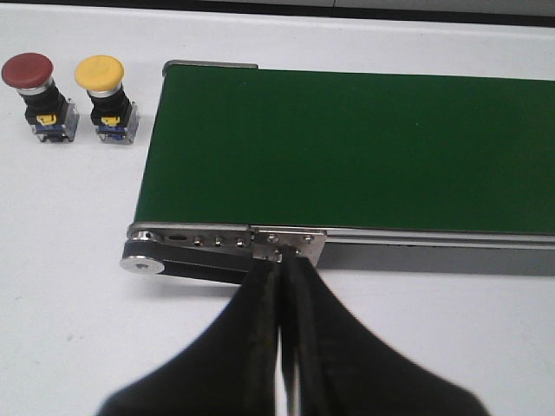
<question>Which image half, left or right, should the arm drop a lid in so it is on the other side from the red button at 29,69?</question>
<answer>Right.</answer>
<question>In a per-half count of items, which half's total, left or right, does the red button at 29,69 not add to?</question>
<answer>Right.</answer>
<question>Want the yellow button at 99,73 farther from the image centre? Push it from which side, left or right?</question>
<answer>Right.</answer>
